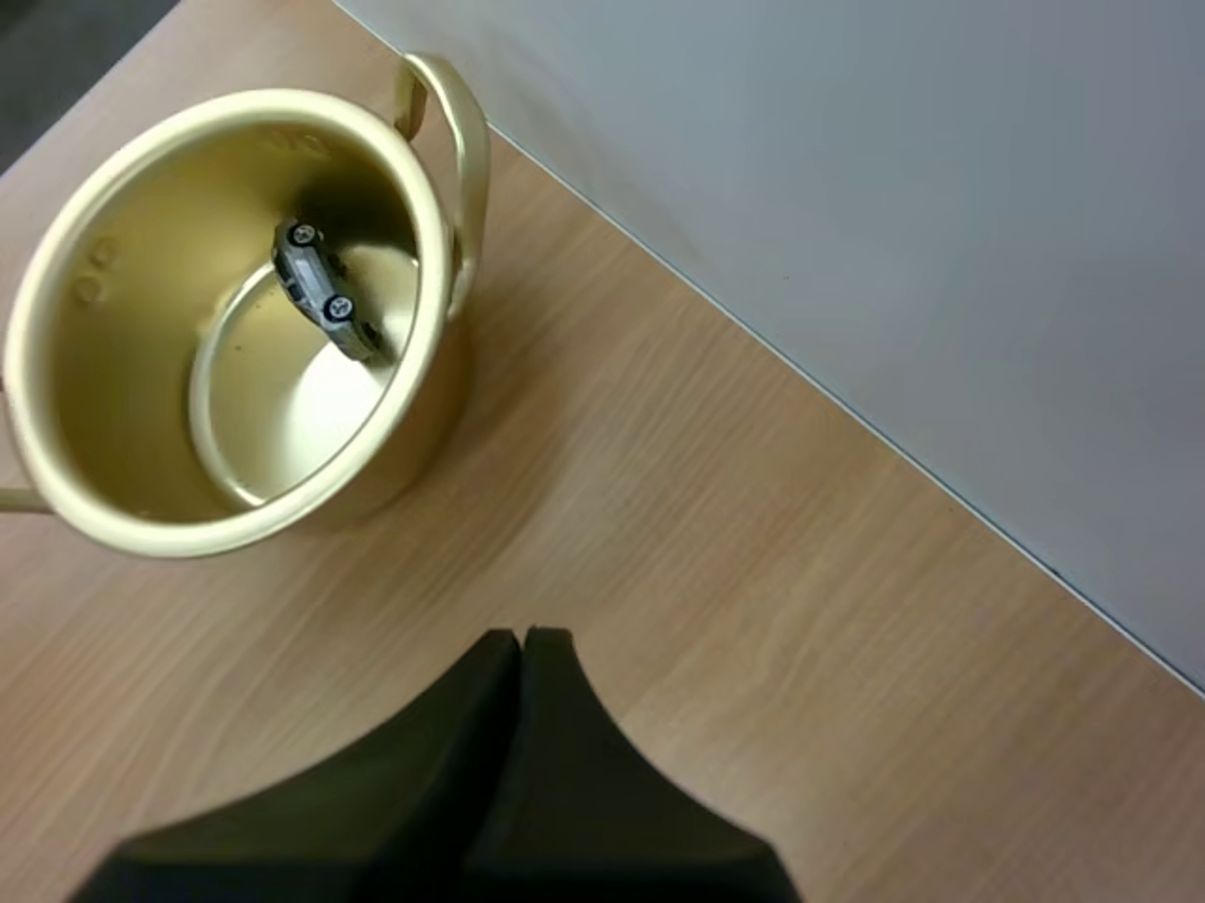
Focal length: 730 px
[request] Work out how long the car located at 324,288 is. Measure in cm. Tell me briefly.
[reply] Best guess, 6.1 centimeters.
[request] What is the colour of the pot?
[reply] Pale gold
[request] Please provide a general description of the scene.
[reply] A gold-coloured metal pot with looped handles stands on a light brown wood-grain surface, and a small grey toy car lies inside it. A plain pale grey surface occupies the upper right, and the dark tips of a gripper appear at the bottom of the view.
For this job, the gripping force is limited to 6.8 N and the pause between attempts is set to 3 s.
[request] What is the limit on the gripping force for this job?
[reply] The gripping force is limited to 6.8 N.
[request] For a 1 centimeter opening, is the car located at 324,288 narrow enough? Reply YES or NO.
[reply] NO
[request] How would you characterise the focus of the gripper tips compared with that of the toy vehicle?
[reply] The gripper tips appear dark and blurred, whereas the toy vehicle is comparatively sharp.
